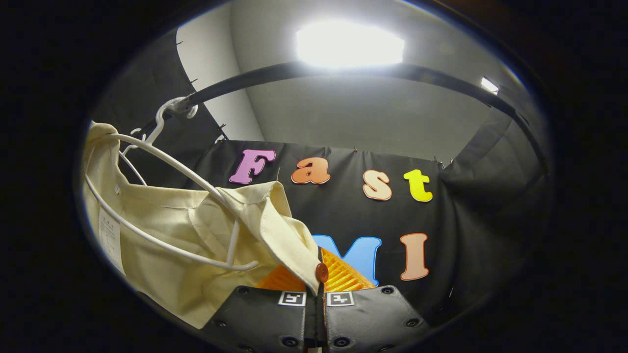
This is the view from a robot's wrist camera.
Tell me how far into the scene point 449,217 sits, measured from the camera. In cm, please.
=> 61.2 cm
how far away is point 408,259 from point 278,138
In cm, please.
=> 233.3 cm
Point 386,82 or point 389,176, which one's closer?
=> Point 389,176
